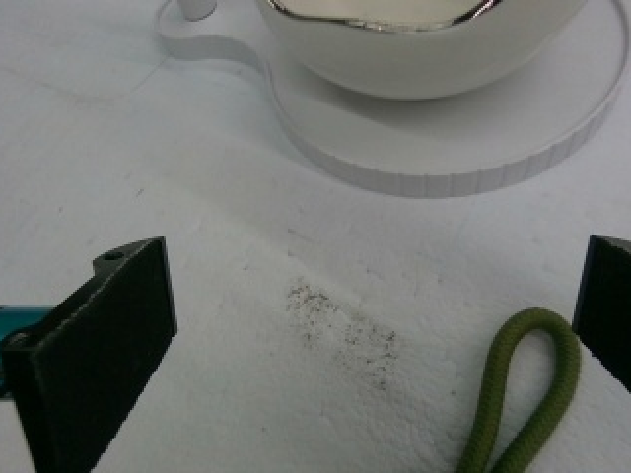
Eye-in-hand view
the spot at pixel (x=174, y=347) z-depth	16.8 centimeters
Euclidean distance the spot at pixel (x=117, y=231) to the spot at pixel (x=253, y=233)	6.8 centimeters
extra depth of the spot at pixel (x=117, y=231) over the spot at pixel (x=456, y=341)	5.7 centimeters
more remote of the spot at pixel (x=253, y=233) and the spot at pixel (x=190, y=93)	The spot at pixel (x=190, y=93)
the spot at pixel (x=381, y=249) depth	16.9 centimeters
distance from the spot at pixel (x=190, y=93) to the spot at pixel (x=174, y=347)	14.4 centimeters
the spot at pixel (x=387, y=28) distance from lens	13.0 centimeters
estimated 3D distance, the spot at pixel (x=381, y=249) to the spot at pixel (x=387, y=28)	7.9 centimeters
